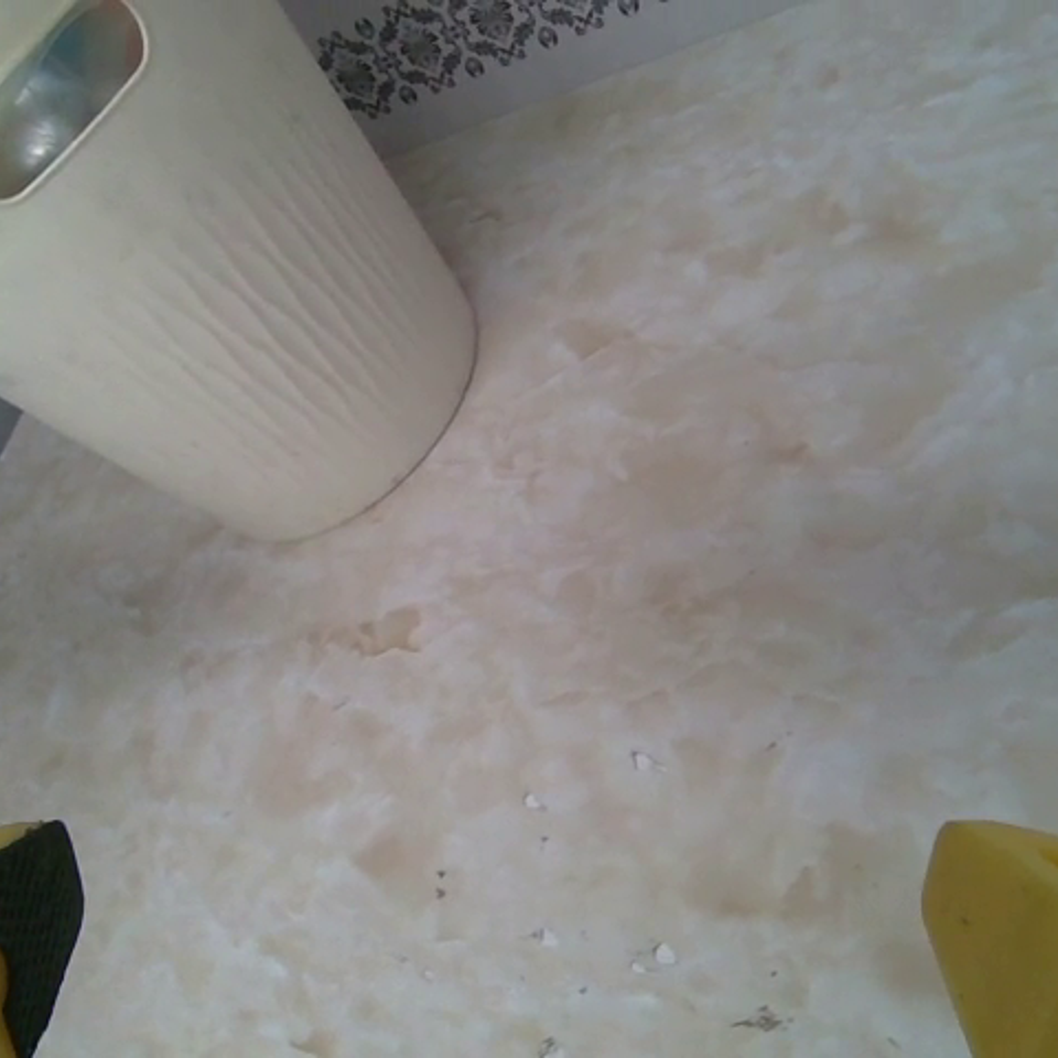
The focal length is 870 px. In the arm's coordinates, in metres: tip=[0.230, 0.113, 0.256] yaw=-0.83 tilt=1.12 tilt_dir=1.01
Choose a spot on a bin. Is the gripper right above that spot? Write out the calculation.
Bin: pixel (212, 331)
Where the gripper would land: (876, 1034)
Gap right in the picture ~ -0.184 m
Gap up in the picture ~ 0.264 m
Picture right, in the arm's axes = (cos(yaw), sin(yaw)) = (cos(-0.83), sin(-0.83)) = (0.675, -0.738)
Picture up, in the arm's axes = (-sin(yaw), cos(yaw)) = (0.738, 0.675)
Move = gap right * picture right + gap up * picture up = -0.184 * (0.675, -0.738) + 0.264 * (0.738, 0.675) = (0.071, 0.314) m
New position = tip + move = (0.230, 0.113) + (0.071, 0.314) = (0.301, 0.427) m
Length of the move = sqrt(0.071**2 + 0.314**2) = 0.322 m
Lined up (within 0.02 m)? 0.322 >= 0.02, so no
